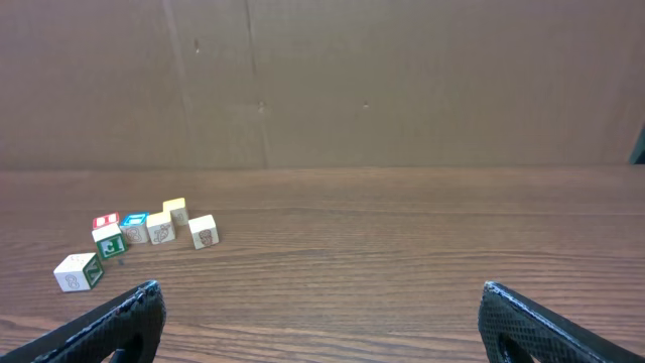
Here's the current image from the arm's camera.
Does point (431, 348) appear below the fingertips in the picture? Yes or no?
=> Yes.
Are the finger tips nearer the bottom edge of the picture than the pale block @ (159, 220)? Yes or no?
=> Yes.
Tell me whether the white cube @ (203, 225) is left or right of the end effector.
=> The white cube @ (203, 225)? left.
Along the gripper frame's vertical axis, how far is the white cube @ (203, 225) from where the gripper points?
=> Go 157mm down.
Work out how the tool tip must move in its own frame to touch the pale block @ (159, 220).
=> Go 216mm to the left, 159mm down and 301mm forward.
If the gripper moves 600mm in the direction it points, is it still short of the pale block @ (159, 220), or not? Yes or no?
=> No.
